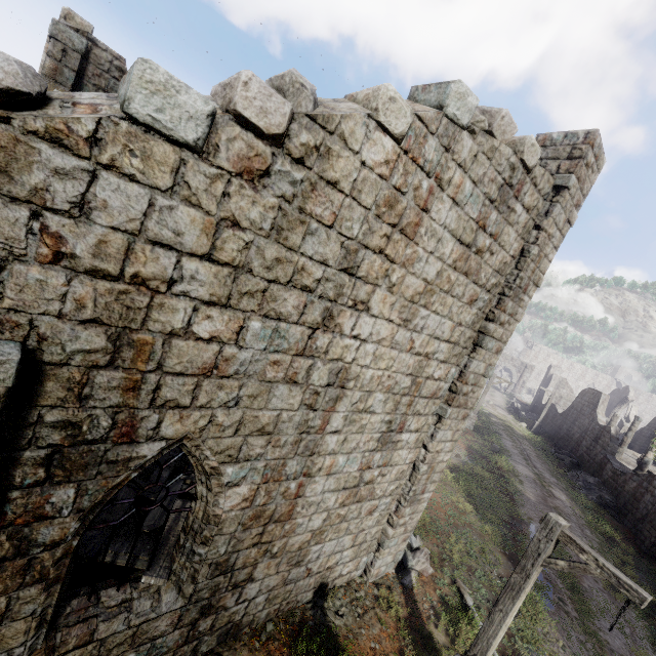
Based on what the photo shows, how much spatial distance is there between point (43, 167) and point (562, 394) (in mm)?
53621

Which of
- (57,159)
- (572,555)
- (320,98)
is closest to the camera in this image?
(57,159)

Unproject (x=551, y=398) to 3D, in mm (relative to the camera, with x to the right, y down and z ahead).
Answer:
(22832, 7158, 33438)

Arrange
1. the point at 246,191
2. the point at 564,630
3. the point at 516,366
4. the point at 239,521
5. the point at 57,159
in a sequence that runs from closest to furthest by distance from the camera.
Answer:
the point at 57,159 → the point at 246,191 → the point at 239,521 → the point at 564,630 → the point at 516,366

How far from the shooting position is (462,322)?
7555 millimetres

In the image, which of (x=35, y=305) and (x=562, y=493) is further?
(x=562, y=493)

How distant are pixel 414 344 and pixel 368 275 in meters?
2.25

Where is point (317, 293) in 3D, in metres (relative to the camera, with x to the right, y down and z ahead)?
(-0.16, -0.50, 4.77)

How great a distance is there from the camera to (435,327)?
6.96 metres

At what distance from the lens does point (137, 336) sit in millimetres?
3516

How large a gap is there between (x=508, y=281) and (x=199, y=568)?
857 cm

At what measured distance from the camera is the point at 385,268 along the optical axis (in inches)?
213

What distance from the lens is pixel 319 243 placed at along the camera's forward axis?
4.45m

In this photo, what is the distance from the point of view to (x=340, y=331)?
538cm

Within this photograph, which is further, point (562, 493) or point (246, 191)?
point (562, 493)

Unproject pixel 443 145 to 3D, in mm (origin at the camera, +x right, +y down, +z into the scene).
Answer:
(1796, -2850, 5109)

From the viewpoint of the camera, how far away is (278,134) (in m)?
3.55

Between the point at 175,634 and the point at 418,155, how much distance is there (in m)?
8.82

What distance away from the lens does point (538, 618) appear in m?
9.83

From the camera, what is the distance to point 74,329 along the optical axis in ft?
10.3

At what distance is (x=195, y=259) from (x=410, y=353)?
469cm

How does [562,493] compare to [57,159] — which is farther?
[562,493]

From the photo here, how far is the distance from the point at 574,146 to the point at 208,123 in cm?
822
